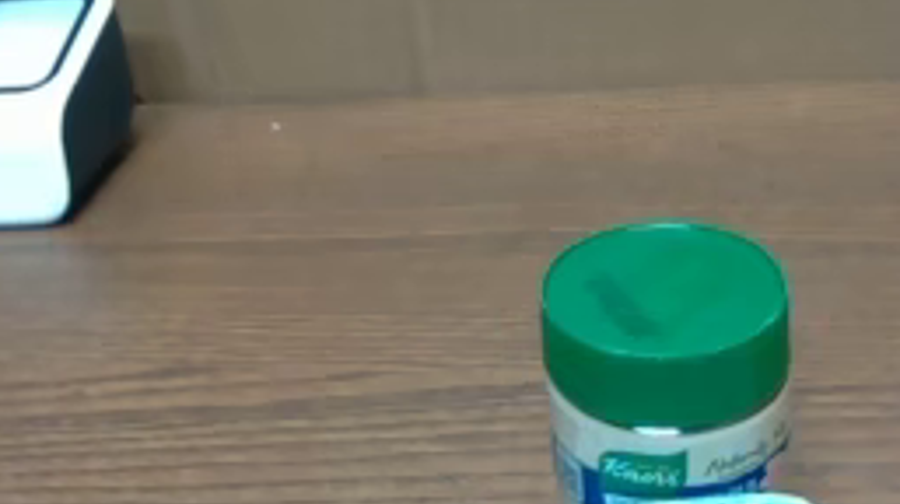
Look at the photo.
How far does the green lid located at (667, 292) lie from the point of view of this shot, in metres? Roughly 0.300 m from the viewpoint.
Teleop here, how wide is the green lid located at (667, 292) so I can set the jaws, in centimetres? Probably around 6.0 cm.
